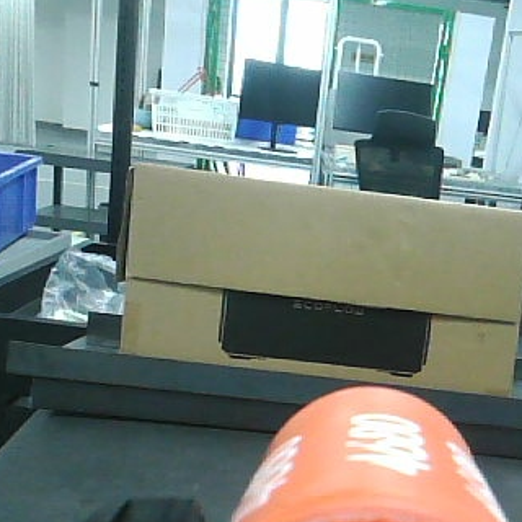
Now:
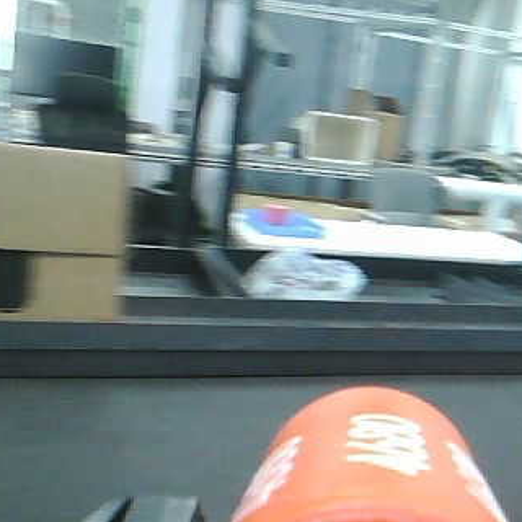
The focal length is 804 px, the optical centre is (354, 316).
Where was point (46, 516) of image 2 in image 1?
out of view
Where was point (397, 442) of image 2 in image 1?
moved
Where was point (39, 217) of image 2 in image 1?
[443, 280]
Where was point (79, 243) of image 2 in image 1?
[477, 308]
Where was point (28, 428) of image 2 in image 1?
hidden
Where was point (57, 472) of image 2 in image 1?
out of view
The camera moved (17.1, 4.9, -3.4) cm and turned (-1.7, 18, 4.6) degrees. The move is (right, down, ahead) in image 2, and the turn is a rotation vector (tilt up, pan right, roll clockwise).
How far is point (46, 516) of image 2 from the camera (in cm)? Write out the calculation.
In image 1: out of view, so can't triangulate
Estimated depth ≈ 70.9 cm
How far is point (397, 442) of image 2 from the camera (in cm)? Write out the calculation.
In image 1: it moved, so can't triangulate
Estimated depth ≈ 13.1 cm
